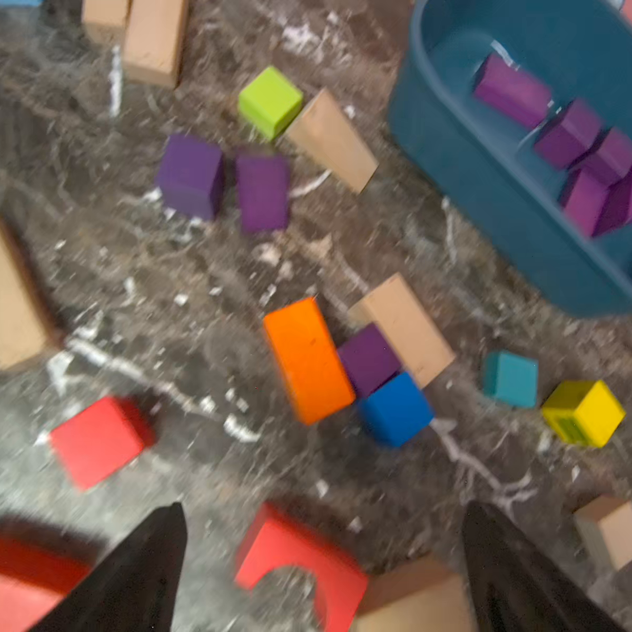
If the camera image is displayed rotated a half-turn, which side, right or left, would the tan bar be on relative to the orange block at column 306, row 361?
Answer:
left
After a 180-degree roll of the camera about its lens axis, is the tan bar pictured to the left or right of the orange block at column 306, row 361?
Answer:
left
Swiping the blue cube at column 395, row 410 away from the gripper: left or right, from the camera's view?
Answer:
right
